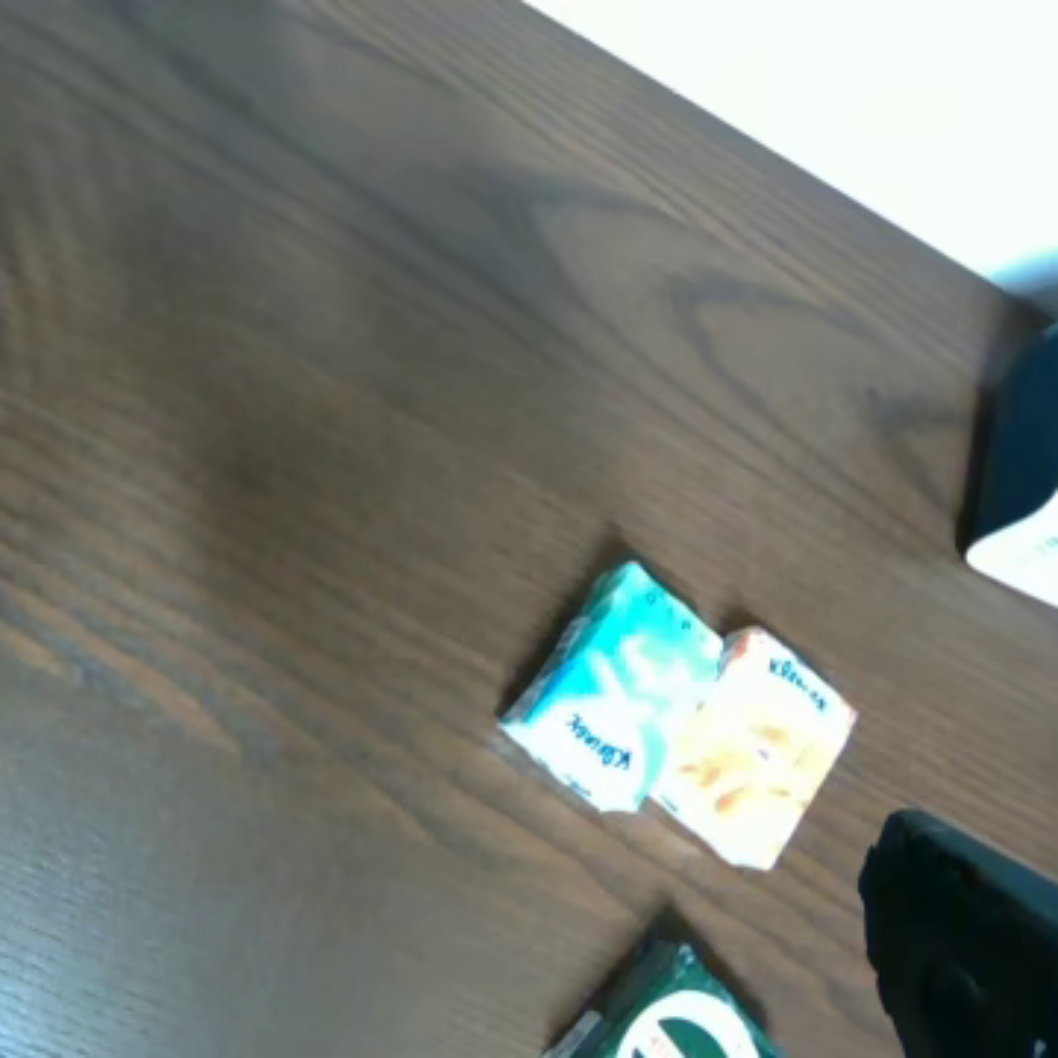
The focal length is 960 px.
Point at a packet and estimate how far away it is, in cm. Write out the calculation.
Pixel: (621, 680)
Endpoints: (558, 780), (683, 603)
Size in the image = sqrt((683 - 558)^2 + (780 - 603)^2) = 217 px
Physical size: about 7.8 cm
Distance from the camera = focal length * physical size / size in the image = 960 * 7.8 / 217 = 34.5 cm
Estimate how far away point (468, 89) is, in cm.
41.3
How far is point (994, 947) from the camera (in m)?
0.07
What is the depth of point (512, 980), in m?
0.33
